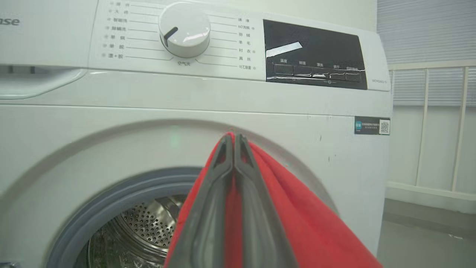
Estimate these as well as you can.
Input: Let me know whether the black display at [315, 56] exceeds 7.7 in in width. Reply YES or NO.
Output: NO
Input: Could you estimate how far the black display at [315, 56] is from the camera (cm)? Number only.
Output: 23.9
